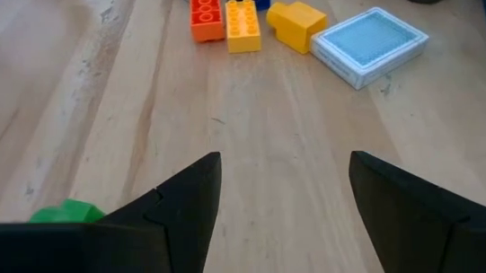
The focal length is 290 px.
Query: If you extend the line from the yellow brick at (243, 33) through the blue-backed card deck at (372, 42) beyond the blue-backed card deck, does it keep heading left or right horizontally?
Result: Right
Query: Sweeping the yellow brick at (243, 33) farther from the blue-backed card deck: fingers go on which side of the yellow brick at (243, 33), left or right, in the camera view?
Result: Right
